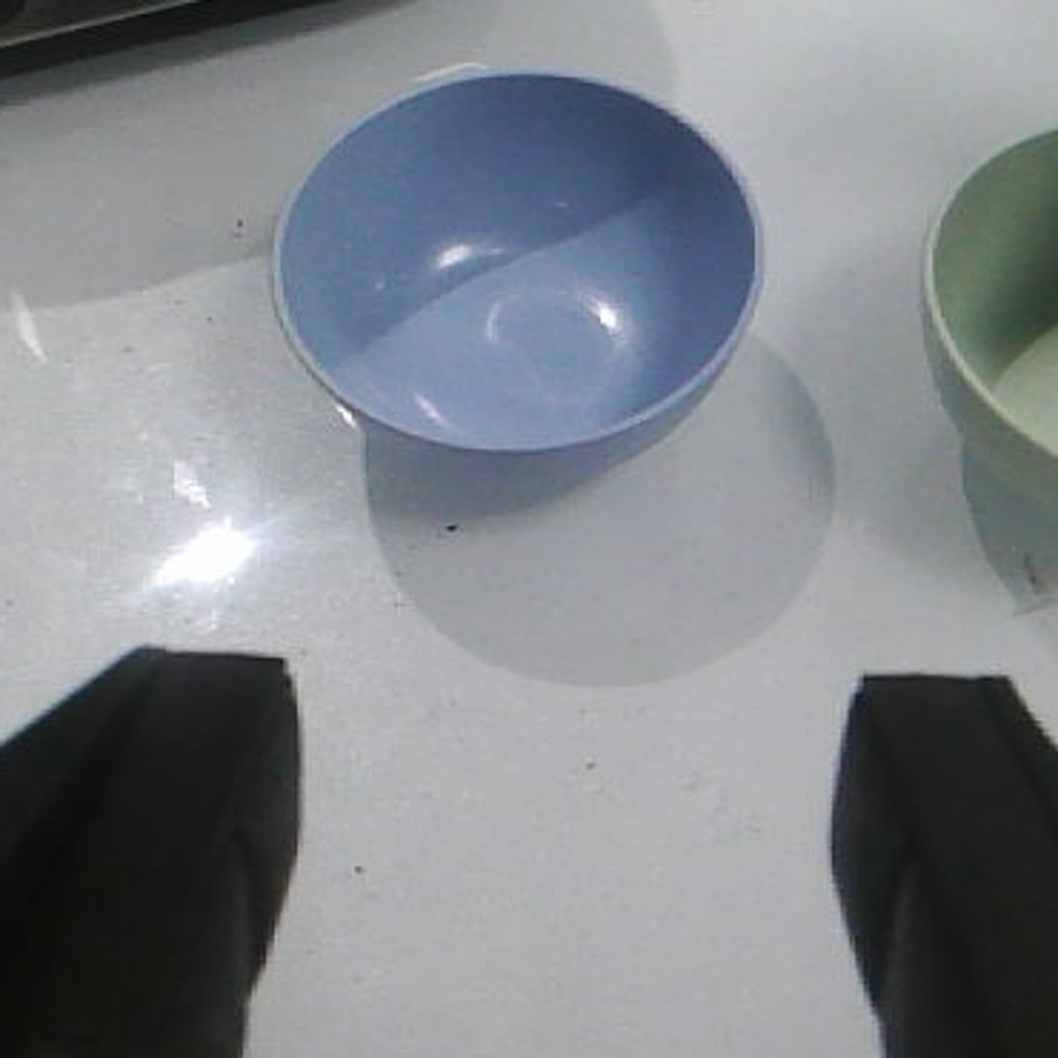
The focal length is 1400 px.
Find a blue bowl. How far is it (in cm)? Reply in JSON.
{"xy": [516, 270], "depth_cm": 43.9}
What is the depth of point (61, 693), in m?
0.374
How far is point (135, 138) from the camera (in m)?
0.482
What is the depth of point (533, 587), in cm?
38.8
